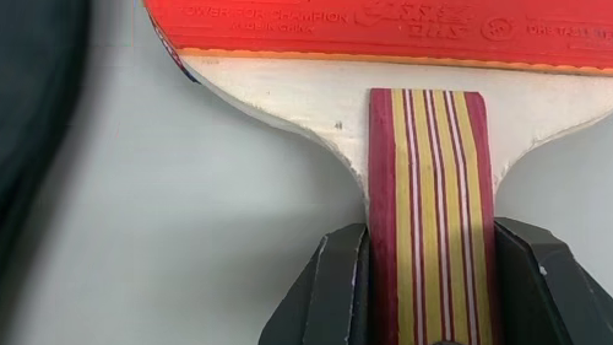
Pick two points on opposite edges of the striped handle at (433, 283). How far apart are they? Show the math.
True size: about 2.0 cm
Opposite edges: (376, 285), (494, 282)
Apparent size = sqrt((494 - 376)^2 + (285 - 282)^2) = 118 px
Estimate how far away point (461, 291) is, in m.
0.081
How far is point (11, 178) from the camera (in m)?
0.110
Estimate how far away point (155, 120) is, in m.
0.119
